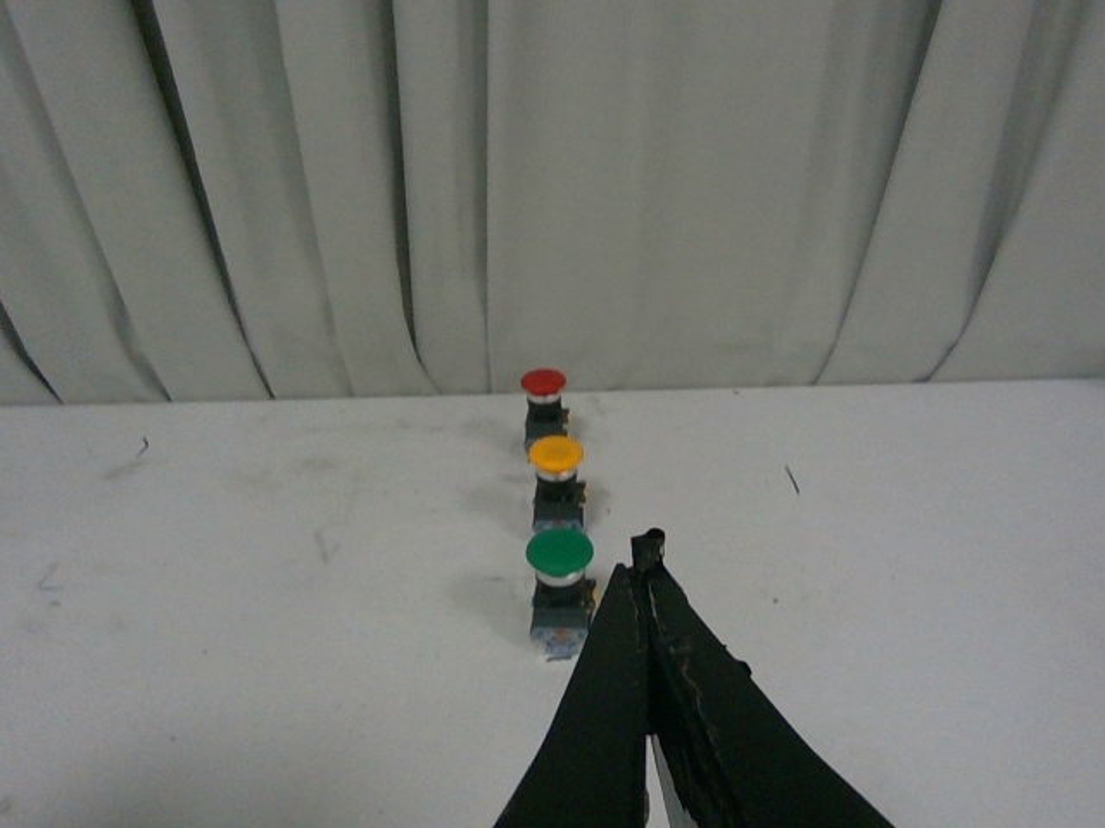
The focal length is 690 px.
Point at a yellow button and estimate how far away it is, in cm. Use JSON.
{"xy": [555, 456], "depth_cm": 47.5}
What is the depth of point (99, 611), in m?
0.465
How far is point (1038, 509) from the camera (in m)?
0.526
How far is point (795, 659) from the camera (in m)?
0.412
